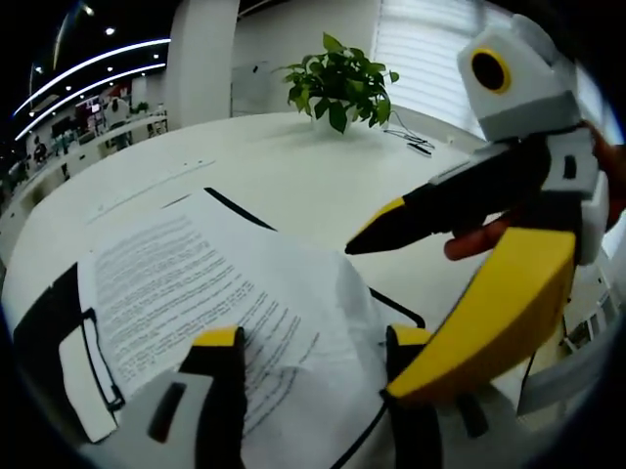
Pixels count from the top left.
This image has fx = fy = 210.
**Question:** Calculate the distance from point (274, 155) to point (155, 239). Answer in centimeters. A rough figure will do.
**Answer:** 31

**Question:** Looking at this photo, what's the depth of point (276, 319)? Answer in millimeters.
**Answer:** 129

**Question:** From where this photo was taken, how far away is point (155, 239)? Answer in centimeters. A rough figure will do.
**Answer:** 17

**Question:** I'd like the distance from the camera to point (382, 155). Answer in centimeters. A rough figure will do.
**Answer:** 52

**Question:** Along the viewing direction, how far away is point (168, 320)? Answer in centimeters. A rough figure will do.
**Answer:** 11

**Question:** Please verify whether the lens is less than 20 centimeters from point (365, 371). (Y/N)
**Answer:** Y

